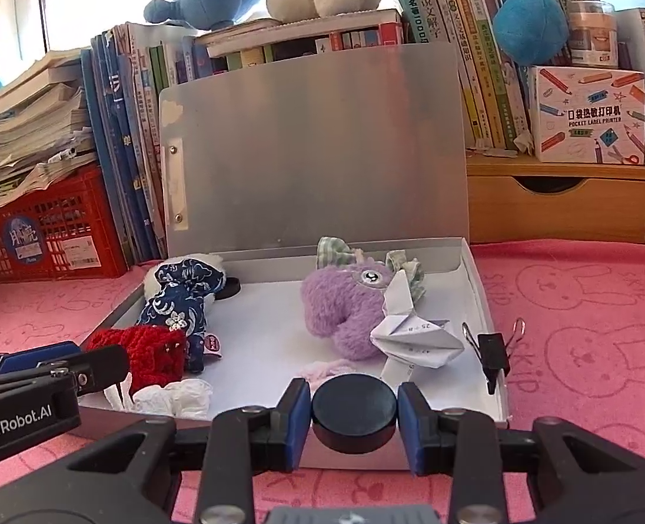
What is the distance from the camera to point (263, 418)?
0.099 meters

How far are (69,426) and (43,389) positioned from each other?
0.019 m

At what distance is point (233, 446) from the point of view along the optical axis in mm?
78

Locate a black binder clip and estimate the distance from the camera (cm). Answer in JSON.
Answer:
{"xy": [494, 352], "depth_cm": 22.7}

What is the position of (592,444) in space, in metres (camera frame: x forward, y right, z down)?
(0.069, 0.053, 0.036)

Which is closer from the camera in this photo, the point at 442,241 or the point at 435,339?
the point at 435,339

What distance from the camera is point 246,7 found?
468 mm

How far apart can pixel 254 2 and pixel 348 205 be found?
11.72 inches

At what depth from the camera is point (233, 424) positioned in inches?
3.44

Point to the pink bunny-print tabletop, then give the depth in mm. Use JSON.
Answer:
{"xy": [623, 358], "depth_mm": 247}

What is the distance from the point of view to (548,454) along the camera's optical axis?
0.227 feet

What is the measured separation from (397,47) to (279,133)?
0.463 ft

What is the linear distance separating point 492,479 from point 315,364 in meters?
0.238

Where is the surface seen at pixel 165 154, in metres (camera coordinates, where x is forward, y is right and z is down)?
(0.450, -0.173, -0.118)

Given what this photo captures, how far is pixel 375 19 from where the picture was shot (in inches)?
14.84

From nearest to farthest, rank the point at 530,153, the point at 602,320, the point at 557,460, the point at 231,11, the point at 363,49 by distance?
the point at 557,460, the point at 602,320, the point at 363,49, the point at 530,153, the point at 231,11

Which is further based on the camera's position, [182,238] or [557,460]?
[182,238]

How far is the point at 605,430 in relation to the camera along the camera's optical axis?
19.9 cm

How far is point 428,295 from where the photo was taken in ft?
1.160
